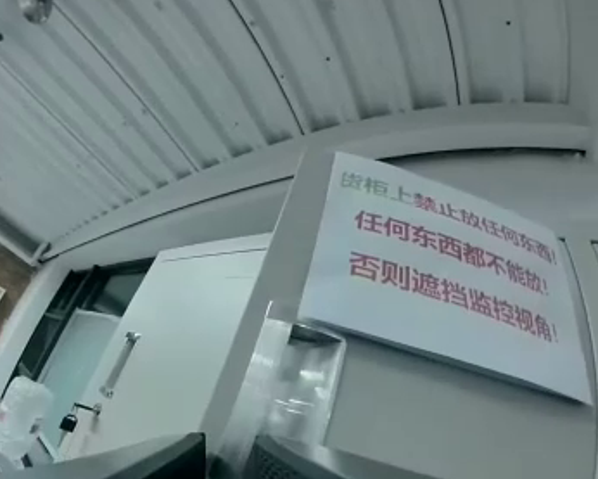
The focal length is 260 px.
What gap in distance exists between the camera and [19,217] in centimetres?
253.7

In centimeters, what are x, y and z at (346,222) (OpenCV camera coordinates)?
(3.0, -1.1, 17.4)

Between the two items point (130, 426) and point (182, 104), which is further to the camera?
point (182, 104)

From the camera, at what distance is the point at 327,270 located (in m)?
0.151

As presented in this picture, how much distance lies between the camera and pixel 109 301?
2095mm

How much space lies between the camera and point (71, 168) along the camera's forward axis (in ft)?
5.838

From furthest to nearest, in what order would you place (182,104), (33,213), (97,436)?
(33,213)
(182,104)
(97,436)

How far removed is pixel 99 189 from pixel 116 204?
21.3cm

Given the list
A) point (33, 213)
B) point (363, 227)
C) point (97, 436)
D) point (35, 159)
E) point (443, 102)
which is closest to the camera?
point (363, 227)

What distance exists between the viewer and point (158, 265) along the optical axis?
0.432 metres

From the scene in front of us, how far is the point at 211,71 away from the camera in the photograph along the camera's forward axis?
1198mm

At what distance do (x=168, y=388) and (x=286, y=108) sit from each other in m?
1.347

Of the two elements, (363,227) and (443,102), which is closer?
(363,227)

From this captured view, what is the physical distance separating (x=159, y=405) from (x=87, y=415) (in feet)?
0.525

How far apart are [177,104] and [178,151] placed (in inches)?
12.65

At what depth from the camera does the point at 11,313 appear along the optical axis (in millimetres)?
2415

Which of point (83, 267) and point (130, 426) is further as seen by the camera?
point (83, 267)

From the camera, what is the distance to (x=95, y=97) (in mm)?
1299

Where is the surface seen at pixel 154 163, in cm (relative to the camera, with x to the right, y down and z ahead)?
(-95.8, -57.4, 167.0)

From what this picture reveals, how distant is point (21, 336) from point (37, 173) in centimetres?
214.5

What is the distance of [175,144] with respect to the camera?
1.537m

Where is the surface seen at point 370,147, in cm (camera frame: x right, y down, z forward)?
(30.6, -39.0, 115.6)

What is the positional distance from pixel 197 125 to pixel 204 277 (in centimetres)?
136.2
